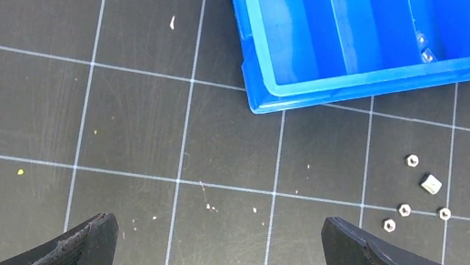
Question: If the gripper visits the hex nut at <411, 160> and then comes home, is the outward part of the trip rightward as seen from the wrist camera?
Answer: yes

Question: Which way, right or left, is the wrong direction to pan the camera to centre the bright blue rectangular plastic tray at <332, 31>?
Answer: left

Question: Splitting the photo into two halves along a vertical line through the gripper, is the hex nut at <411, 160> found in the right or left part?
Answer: right

